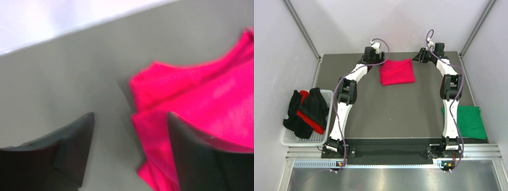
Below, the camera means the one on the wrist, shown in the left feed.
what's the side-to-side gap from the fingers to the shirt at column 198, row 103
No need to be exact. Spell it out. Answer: Right seven centimetres.
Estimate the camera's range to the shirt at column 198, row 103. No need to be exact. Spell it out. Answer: Sixteen centimetres.
